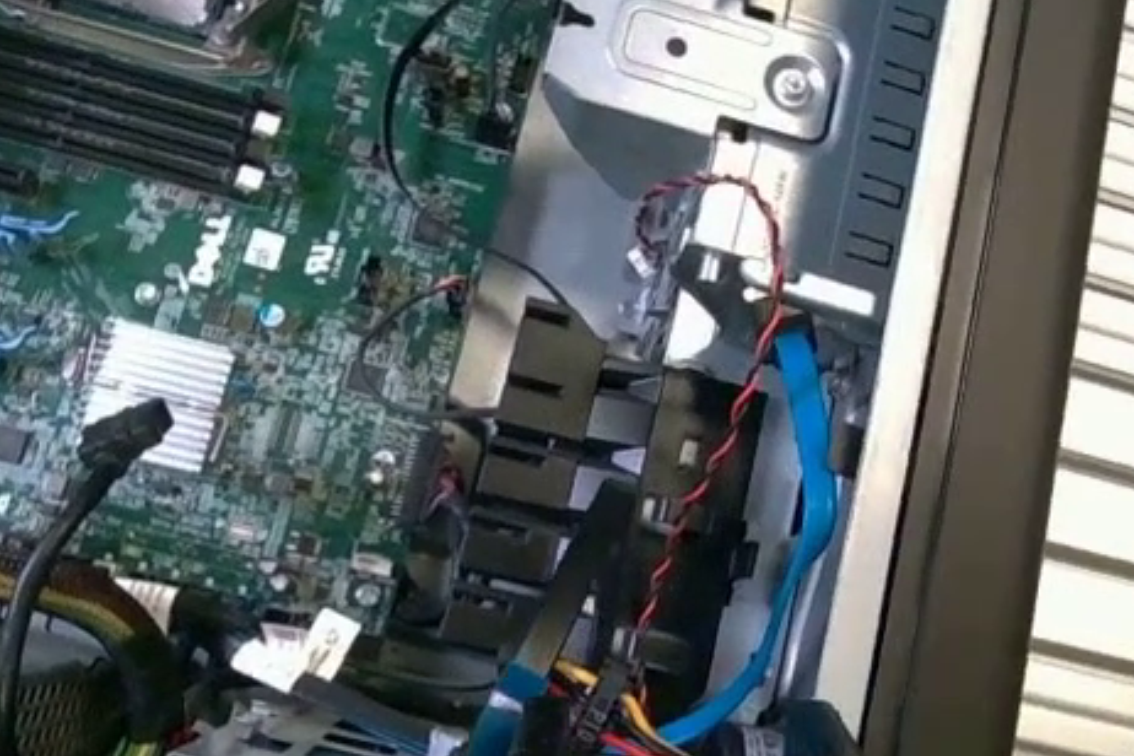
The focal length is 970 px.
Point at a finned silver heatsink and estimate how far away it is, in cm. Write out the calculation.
Pixel: (141, 362)
Edges: (87, 379), (218, 413)
Size in the image = sqrt((218 - 87)^2 + (413 - 379)^2) = 135 px
Actual size ≈ 4.5 cm
Depth = focal length * actual size / size in the image = 970 * 4.5 / 135 = 32.3 cm
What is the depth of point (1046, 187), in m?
0.22
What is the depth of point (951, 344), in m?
0.21
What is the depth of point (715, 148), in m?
0.28
